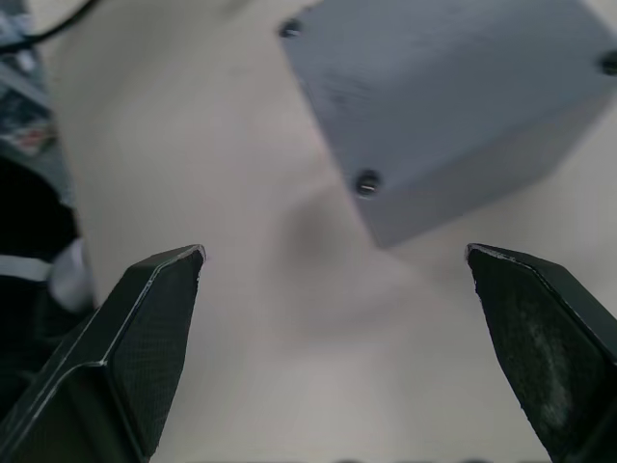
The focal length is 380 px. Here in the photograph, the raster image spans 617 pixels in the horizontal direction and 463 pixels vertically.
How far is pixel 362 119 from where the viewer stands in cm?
11.1

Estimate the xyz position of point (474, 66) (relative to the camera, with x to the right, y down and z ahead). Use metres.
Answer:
(0.047, -0.045, 0.105)

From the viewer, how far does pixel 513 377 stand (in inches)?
3.12

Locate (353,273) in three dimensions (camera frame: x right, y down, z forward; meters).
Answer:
(0.018, 0.018, 0.153)

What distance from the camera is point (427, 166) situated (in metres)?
0.101

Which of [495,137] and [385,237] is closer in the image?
[495,137]

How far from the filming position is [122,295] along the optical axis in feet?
0.222

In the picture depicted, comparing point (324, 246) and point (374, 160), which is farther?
point (324, 246)

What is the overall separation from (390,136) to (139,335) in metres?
0.081

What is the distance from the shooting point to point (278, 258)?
0.163 meters

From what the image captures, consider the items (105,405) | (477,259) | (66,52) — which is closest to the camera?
(105,405)

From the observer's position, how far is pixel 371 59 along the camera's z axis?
0.377 ft

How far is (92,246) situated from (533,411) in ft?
0.690

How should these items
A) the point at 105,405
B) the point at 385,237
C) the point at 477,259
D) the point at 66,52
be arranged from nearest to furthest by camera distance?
1. the point at 105,405
2. the point at 477,259
3. the point at 385,237
4. the point at 66,52

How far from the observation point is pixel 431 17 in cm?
11.3

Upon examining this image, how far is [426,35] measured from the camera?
0.112 m

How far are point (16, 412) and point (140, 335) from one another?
0.061 ft

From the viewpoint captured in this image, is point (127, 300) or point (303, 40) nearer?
point (127, 300)

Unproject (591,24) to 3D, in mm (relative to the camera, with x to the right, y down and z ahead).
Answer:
(75, -54, 98)

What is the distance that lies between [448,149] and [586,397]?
0.064 m

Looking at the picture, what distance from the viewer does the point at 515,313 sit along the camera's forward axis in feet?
0.255

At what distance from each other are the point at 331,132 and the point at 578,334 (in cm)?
7.9
